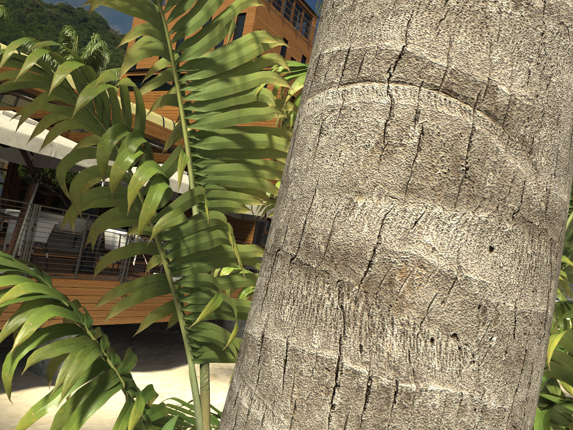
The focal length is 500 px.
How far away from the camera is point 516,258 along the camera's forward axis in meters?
0.55

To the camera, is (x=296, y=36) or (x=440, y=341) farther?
(x=296, y=36)

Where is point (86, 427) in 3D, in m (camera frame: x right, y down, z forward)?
(-2.57, 2.85, 6.37)

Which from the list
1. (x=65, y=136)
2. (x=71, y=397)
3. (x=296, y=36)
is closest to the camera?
(x=71, y=397)

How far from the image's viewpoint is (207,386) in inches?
82.2

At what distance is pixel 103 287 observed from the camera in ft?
25.9

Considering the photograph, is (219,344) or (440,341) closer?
(440,341)

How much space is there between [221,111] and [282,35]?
30395 millimetres

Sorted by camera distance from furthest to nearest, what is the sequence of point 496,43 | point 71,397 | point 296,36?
point 296,36
point 71,397
point 496,43

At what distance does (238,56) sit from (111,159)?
66cm

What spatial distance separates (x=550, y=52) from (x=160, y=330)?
1336 cm

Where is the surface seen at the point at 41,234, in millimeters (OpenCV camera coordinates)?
(-3919, 469, 7924)

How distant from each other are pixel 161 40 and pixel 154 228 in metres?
0.99

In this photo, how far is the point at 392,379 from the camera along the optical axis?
52cm

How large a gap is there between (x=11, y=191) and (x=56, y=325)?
1656cm

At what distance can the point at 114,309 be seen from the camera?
7.34ft

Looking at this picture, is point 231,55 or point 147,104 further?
point 147,104

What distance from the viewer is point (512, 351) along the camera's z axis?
54cm

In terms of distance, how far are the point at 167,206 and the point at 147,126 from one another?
969cm

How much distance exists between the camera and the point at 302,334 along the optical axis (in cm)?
57

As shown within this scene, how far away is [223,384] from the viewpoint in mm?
9674

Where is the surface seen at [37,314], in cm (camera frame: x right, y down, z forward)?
(-89, 39, 178)

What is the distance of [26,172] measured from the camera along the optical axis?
41.9 ft
